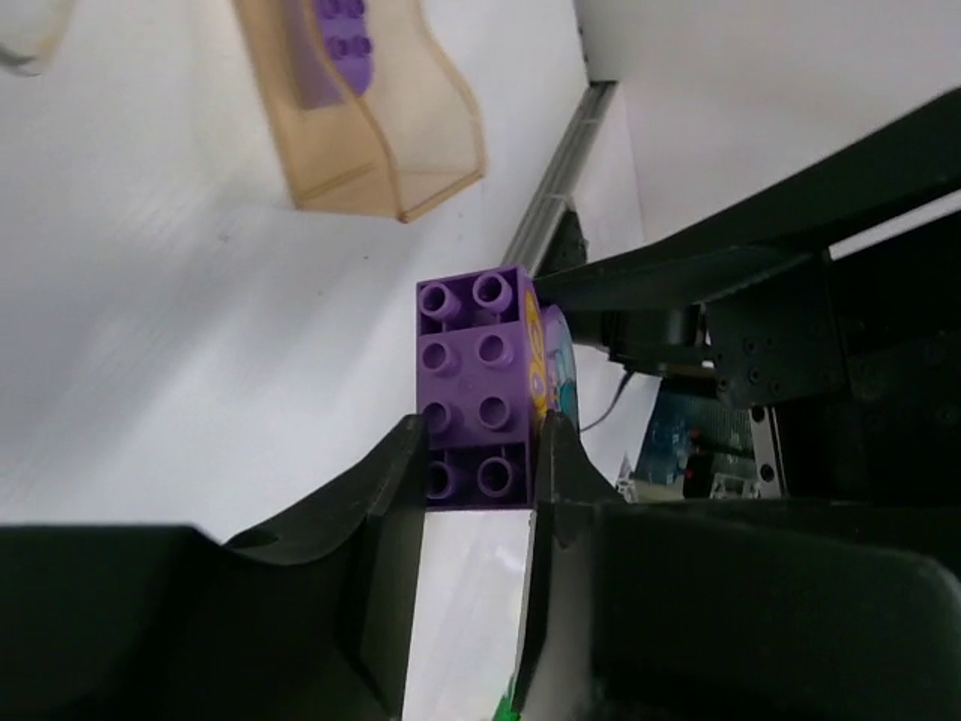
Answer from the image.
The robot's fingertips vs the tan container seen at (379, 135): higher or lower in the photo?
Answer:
lower
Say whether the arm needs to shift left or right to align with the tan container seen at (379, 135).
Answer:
left
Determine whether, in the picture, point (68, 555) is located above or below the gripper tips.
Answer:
below
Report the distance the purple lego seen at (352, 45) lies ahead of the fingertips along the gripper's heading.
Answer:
approx. 19.7cm
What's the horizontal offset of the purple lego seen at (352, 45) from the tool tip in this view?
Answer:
5.4cm left
